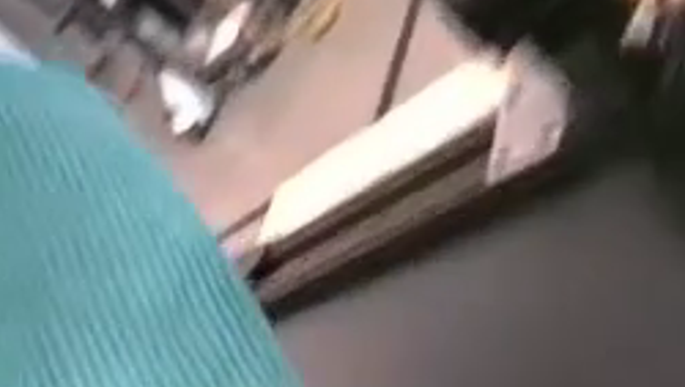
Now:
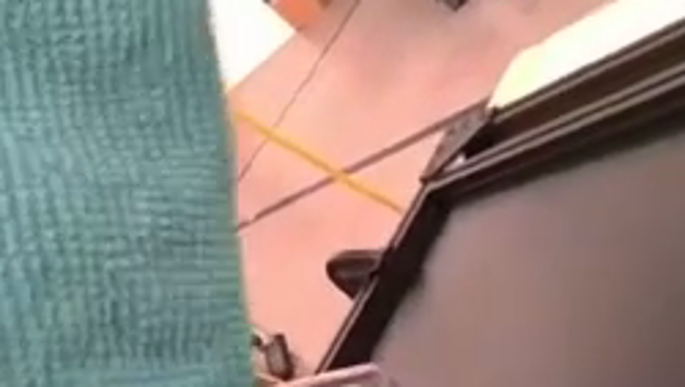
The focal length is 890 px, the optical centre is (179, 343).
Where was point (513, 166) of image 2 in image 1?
[300, 293]
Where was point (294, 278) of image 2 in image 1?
out of view
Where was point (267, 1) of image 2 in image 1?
hidden
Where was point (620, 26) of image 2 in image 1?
[367, 161]
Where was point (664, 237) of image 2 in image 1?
[449, 352]
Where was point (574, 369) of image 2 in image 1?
out of view
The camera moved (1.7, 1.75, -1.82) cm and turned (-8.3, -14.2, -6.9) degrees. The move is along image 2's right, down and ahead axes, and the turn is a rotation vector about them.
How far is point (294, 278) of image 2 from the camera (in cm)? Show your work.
Match in image 1: out of view, so can't triangulate
Estimated depth ≈ 334.3 cm
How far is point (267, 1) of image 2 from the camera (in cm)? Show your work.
Match in image 1: hidden, so can't triangulate
Estimated depth ≈ 496.8 cm
